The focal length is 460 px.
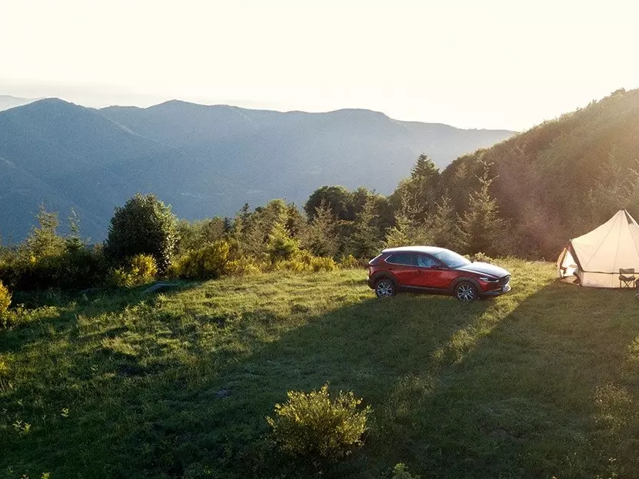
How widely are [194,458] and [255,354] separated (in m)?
4.66

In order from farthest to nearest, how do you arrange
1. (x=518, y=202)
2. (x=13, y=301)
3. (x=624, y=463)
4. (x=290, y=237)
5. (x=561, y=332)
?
(x=518, y=202) > (x=290, y=237) > (x=13, y=301) > (x=561, y=332) > (x=624, y=463)

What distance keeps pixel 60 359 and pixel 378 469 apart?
10.7 metres

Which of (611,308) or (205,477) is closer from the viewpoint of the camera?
(205,477)

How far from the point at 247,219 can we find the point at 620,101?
165 feet

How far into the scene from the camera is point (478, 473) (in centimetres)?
748

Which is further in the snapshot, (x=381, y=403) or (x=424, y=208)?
(x=424, y=208)

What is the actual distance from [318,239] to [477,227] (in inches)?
508

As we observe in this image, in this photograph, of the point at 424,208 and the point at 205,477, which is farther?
the point at 424,208

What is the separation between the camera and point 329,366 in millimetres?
12141

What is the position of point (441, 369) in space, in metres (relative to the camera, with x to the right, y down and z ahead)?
(3.07, 3.28, 11.32)

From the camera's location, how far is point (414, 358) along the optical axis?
1208cm

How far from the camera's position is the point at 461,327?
1360cm

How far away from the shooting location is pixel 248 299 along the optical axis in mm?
19071

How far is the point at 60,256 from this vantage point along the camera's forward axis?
77.5 feet

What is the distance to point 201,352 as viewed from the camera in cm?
1403

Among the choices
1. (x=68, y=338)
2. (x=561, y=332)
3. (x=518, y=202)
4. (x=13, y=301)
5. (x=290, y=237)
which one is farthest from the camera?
(x=518, y=202)

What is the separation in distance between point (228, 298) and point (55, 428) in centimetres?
920

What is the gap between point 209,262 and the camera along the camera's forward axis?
24372mm

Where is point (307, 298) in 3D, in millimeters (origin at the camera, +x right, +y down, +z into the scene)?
(-459, 2429, 18748)

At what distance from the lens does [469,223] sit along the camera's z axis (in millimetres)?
34105

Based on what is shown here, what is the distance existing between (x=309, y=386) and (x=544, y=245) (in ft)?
112

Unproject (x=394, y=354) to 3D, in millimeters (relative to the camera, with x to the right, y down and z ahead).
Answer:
(2087, 3171, 12487)
